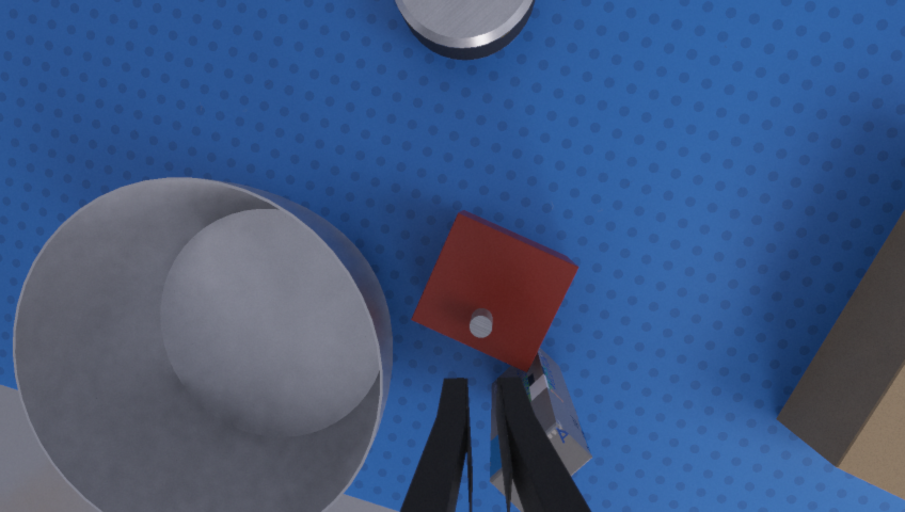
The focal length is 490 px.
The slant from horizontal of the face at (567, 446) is 0 degrees.
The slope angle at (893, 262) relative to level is 90 degrees.
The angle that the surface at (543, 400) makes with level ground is 90 degrees.
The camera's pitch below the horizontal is 81 degrees.
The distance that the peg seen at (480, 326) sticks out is 17 millimetres.
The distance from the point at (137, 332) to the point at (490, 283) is 243 millimetres.
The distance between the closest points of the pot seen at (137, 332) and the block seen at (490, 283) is 12 millimetres.
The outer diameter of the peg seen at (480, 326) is 12 millimetres.
